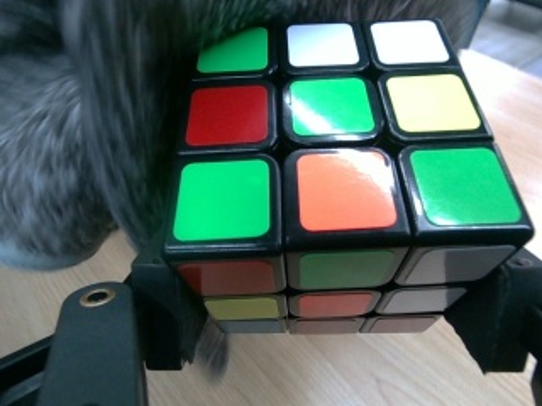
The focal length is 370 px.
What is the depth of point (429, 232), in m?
0.060
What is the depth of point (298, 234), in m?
0.061
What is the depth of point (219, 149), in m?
0.070
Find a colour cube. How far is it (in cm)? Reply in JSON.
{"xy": [348, 212], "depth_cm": 6.2}
